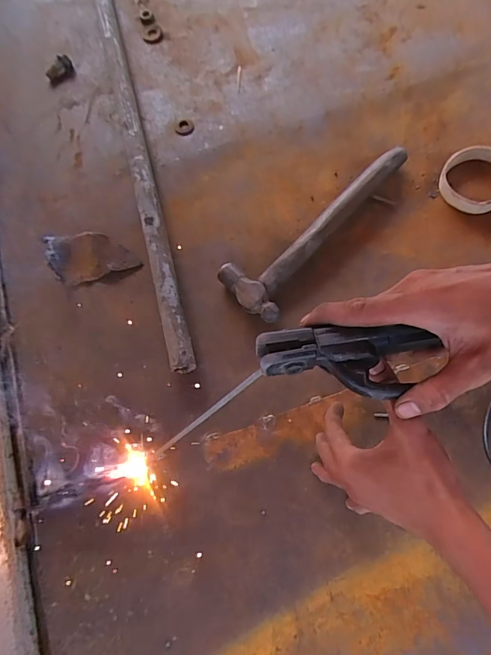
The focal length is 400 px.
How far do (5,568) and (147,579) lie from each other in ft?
0.447

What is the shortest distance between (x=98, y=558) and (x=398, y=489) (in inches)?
12.43

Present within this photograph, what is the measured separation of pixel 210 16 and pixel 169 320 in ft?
1.645

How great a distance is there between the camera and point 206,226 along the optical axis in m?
0.543

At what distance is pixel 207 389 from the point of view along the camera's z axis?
452 millimetres

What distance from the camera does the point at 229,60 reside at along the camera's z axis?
0.636 meters

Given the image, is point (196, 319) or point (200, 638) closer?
point (200, 638)

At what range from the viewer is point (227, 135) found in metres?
0.583

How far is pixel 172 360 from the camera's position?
450 mm

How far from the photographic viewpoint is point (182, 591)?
1.255 feet

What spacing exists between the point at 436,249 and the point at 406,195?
8.4 cm

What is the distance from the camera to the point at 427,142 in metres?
0.527

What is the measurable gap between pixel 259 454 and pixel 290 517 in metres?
0.071

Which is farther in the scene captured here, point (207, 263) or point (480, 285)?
point (207, 263)

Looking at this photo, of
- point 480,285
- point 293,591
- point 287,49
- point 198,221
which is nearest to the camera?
point 480,285

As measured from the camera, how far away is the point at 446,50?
0.565 m

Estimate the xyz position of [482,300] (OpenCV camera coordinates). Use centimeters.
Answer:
(15.0, -1.7, 23.3)

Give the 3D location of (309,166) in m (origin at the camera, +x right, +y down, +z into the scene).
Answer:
(0.091, -0.209, 0.544)

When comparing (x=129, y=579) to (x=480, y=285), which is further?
(x=129, y=579)

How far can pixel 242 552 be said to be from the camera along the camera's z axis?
38.3cm

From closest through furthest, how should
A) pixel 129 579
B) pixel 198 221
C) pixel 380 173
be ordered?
pixel 129 579 < pixel 380 173 < pixel 198 221

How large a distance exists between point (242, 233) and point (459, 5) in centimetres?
48.9

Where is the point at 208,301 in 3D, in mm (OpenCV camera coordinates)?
(-38, -28, 505)
